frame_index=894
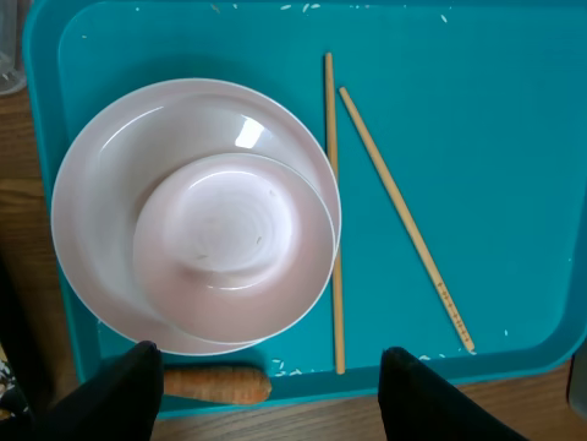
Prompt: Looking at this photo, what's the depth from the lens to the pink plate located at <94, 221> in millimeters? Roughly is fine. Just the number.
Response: 249

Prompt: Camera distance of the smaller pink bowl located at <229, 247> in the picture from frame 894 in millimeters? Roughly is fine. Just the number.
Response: 279

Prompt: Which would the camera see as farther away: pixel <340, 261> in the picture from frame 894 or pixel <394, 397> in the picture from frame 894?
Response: pixel <340, 261> in the picture from frame 894

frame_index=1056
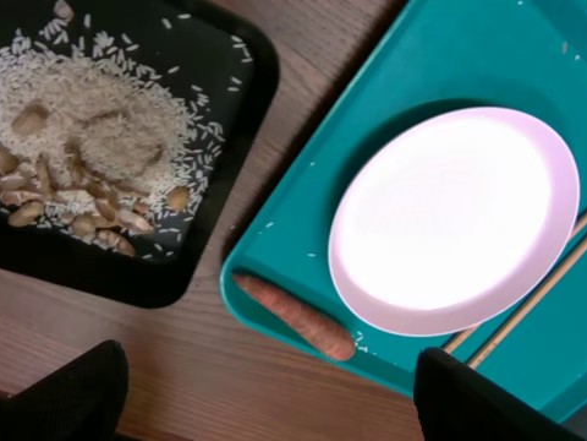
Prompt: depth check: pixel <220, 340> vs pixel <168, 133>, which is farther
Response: pixel <220, 340>

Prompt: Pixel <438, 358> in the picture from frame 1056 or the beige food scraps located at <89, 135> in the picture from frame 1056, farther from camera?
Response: beige food scraps located at <89, 135> in the picture from frame 1056

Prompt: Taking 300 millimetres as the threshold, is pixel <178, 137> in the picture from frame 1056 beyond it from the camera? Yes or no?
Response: no

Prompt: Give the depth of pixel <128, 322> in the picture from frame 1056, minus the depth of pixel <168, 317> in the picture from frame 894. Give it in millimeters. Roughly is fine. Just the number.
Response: 68

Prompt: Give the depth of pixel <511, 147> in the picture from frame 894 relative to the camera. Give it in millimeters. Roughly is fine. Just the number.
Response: 308

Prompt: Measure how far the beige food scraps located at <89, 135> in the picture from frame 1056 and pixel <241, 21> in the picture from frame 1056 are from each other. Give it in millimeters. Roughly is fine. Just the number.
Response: 110

